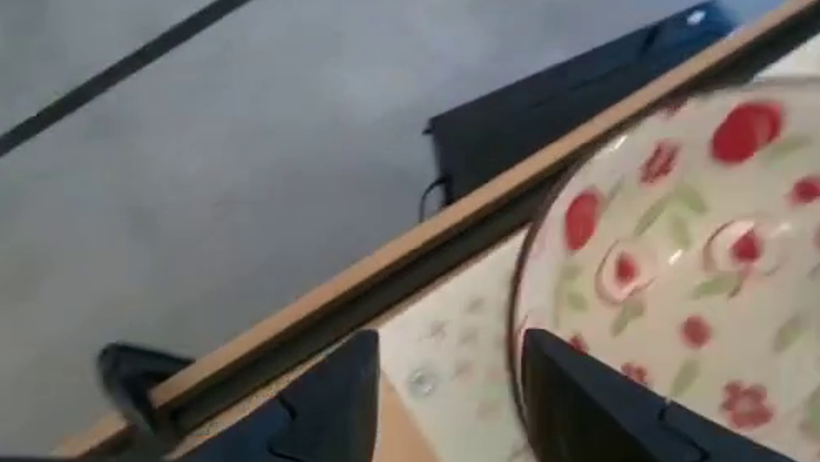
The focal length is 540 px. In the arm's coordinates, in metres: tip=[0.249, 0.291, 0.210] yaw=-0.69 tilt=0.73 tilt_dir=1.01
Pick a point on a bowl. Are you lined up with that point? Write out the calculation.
Bowl: pixel (716, 261)
Spot straight below the gripper: (444, 403)
Gap right in the image ~ 0.096 m
Gap up in the image ~ 0.046 m
Image right, in the arm's axes = (cos(yaw), sin(yaw)) = (cos(-0.69), sin(-0.69)) = (0.771, -0.637)
Image up, in the arm's axes = (-sin(yaw), cos(yaw)) = (0.637, 0.771)
Move = gap right * image right + gap up * image up = 0.096 * (0.771, -0.637) + 0.046 * (0.637, 0.771) = (0.103, -0.026) m
Target = tip + move = (0.249, 0.291) + (0.103, -0.026) = (0.352, 0.265) m
Length of the move = sqrt(0.103**2 + (-0.026)**2) = 0.106 m
Lined up (within 0.02 m)? 0.106 >= 0.02, so no
